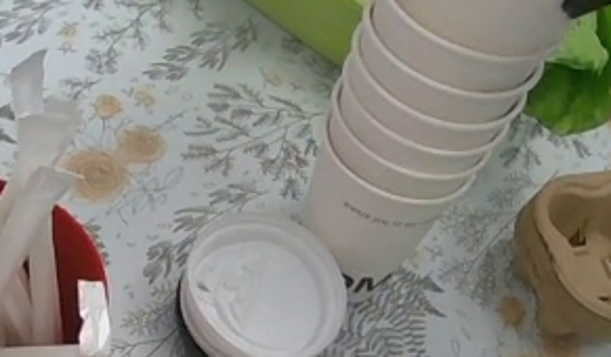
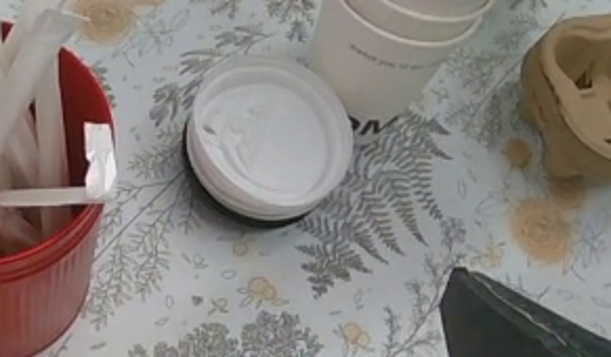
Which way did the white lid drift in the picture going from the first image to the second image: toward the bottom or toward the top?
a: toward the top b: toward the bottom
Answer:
a
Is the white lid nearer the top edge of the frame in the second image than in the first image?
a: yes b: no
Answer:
a
